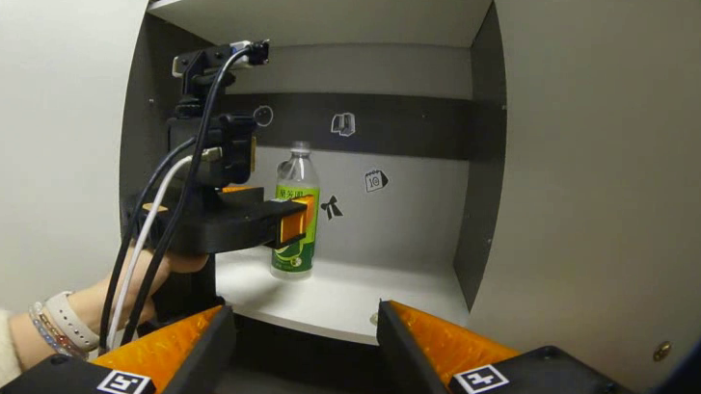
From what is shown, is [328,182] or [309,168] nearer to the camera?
[309,168]

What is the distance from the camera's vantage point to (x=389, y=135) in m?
0.51

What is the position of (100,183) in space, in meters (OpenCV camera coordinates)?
(-0.324, -0.013, 0.309)

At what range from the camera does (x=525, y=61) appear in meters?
0.19

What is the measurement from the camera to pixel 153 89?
377 millimetres

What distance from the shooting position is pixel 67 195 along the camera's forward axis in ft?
0.85

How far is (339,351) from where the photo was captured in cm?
54.5

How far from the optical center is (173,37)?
38.4 centimetres

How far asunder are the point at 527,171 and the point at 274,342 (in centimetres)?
55.7

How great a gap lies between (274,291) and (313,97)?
1.223 feet

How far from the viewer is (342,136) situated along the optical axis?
522 mm

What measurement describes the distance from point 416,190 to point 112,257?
49.0 centimetres

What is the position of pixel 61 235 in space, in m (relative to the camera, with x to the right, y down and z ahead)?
(-0.348, 0.066, 0.254)

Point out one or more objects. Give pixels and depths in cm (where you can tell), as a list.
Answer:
- bottle (298, 178): 39.8 cm
- small round disc (373, 319)

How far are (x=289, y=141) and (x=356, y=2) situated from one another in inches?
11.72

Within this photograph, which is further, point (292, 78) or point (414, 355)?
point (292, 78)

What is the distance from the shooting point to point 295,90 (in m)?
0.53

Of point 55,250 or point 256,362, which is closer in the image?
point 55,250
